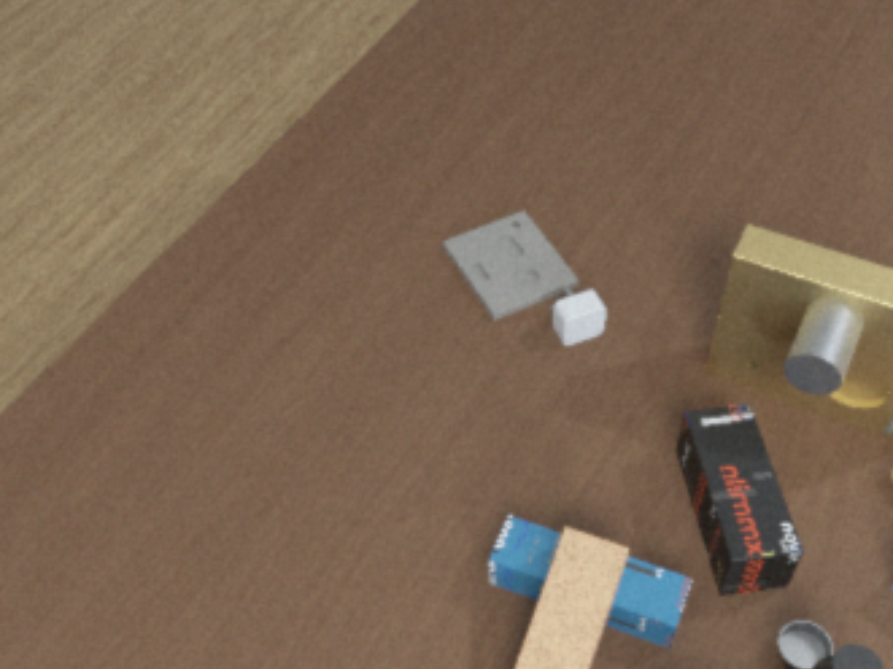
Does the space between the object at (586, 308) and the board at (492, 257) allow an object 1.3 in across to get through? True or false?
False.
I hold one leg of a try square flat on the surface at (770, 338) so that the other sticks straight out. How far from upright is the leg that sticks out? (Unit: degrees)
90°.
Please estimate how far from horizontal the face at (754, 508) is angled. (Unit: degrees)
0°.
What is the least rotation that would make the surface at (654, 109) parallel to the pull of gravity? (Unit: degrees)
90°.
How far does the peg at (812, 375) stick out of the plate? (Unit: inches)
2.3 in.
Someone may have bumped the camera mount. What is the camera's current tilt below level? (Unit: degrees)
50°.
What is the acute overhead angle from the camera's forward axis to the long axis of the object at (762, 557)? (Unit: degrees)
5°.
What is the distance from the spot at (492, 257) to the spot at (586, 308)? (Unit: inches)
4.7 in.
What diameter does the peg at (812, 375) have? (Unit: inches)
1.6 in.
